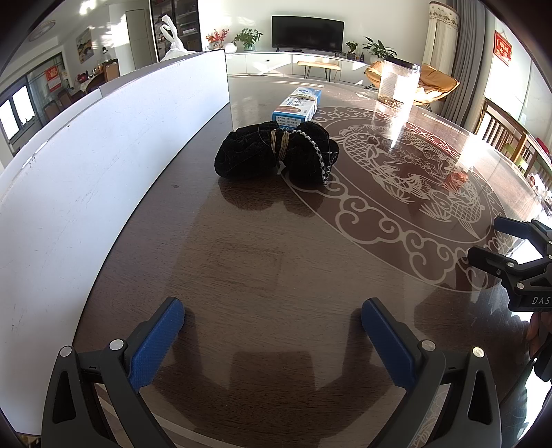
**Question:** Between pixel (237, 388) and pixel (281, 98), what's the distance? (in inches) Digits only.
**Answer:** 15.6

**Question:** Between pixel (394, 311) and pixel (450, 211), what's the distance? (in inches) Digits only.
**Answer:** 5.6

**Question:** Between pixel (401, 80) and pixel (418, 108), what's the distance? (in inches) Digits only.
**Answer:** 5.9

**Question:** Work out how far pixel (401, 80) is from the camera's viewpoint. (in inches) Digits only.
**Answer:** 11.0

